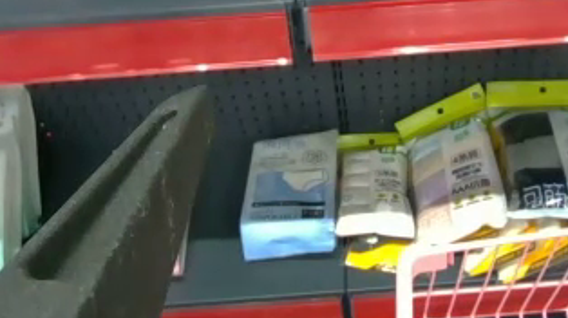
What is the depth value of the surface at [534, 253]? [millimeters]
Its depth is about 679 millimeters.

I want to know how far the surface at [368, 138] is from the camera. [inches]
The surface at [368, 138] sits about 35.0 inches away.

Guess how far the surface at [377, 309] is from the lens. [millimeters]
Estimated at 739 millimeters.

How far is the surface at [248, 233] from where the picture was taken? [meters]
I'd estimate 0.781 meters.

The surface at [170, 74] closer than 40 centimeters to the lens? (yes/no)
No.

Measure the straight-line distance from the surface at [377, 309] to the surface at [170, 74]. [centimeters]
Looks like 44.1 centimeters.

